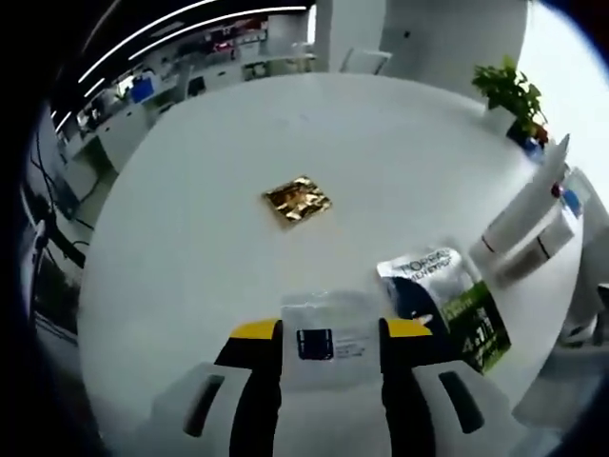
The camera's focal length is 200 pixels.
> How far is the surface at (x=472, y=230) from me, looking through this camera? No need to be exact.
The camera is 0.22 m from the surface at (x=472, y=230).
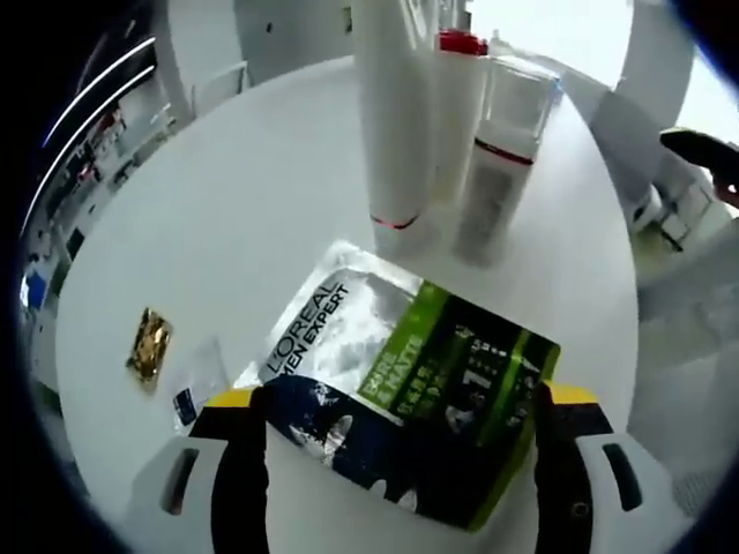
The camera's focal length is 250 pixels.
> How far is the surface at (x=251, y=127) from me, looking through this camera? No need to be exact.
The camera is 0.32 m from the surface at (x=251, y=127).
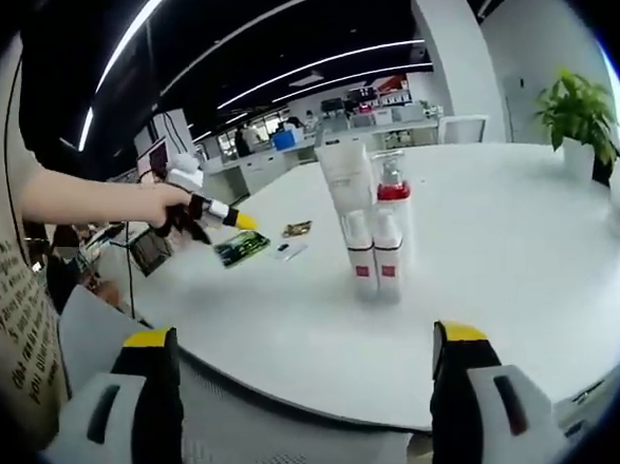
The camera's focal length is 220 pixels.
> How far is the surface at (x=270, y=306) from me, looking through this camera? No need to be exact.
The camera is 0.31 m from the surface at (x=270, y=306).
